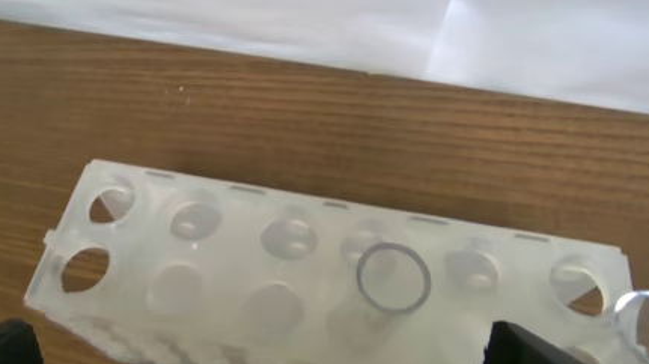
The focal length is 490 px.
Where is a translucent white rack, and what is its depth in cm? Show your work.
Position in the image: (300, 298)
Endpoints: (43, 260), (617, 356)
Size in the image = sqrt((617 - 43)^2 + (356 - 260)^2) = 582 px
True size ≈ 17.5 cm
Depth = focal length * true size / size in the image = 490 * 17.5 / 582 = 14.7 cm
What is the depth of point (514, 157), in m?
0.270
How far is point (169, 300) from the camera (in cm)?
15.5
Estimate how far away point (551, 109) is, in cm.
28.3
